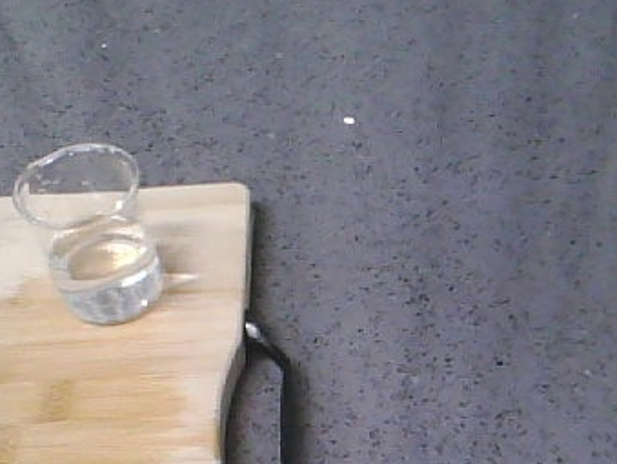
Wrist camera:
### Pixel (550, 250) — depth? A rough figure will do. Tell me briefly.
Pixel (550, 250) lies at roughly 16in from the camera.

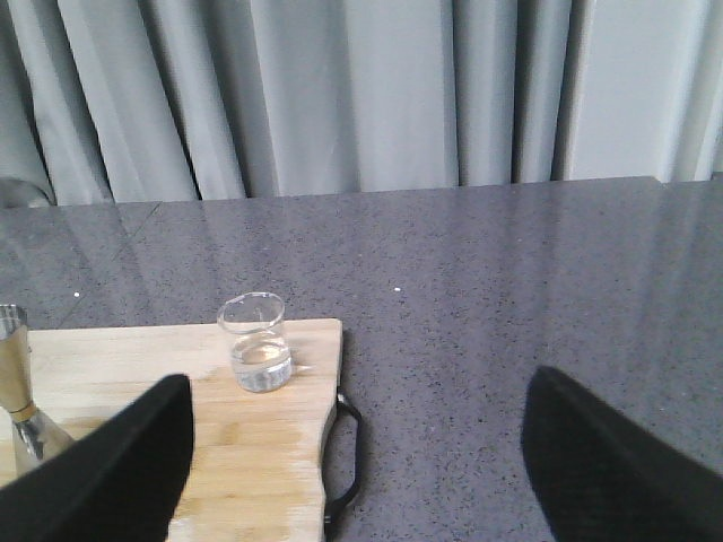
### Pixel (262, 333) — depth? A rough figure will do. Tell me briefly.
Pixel (262, 333) lies at roughly 15in from the camera.

